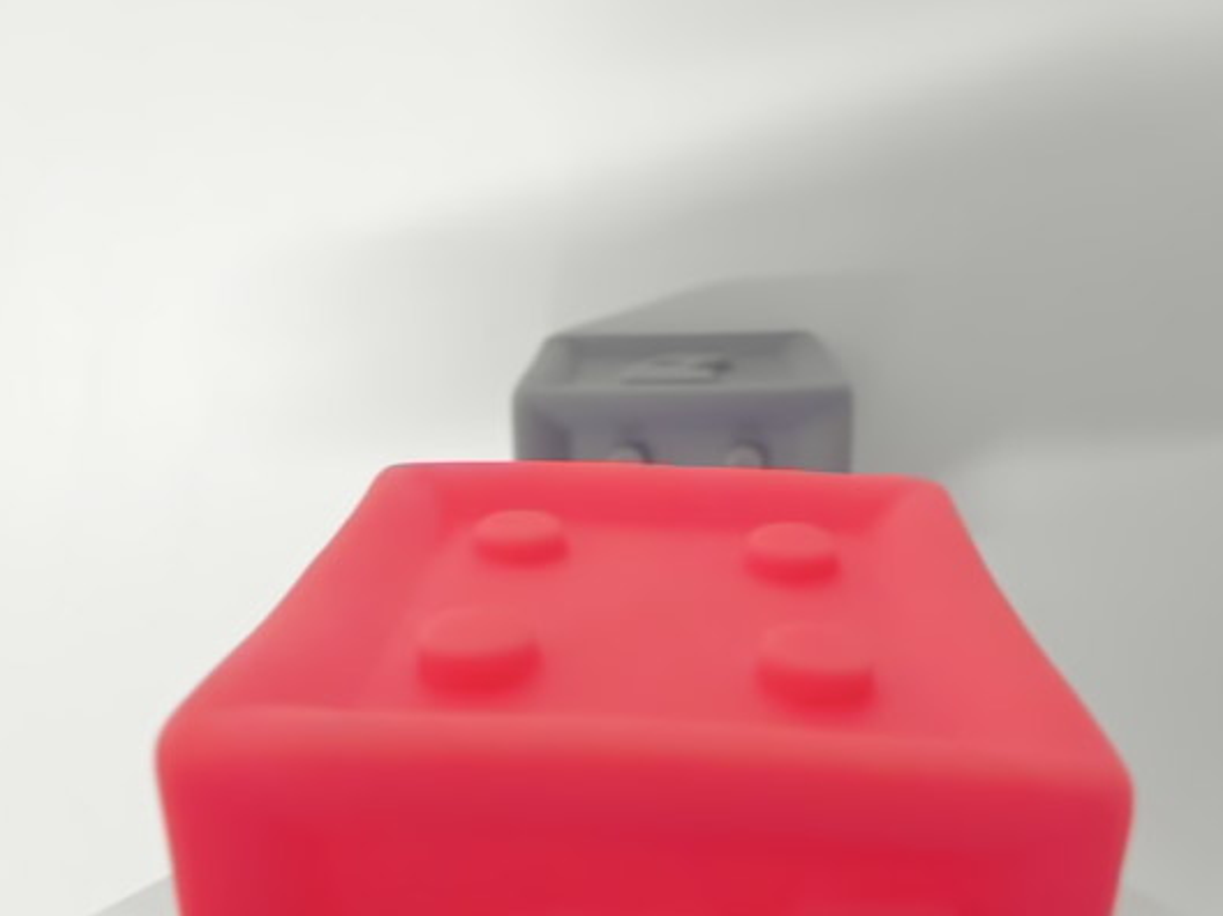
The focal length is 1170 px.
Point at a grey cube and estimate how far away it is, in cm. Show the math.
Location: (694, 399)
Edges: (517, 390), (852, 402)
Span in pixels = √((852 − 517)² + (402 − 390)²) = 335 px
Actual span ≈ 5.3 cm
Depth = focal length × actual span / span in pixels = 1170 × 5.3 / 335 = 18.5 cm
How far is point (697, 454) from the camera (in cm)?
19.0
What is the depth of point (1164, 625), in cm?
25.5
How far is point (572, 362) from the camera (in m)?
0.224
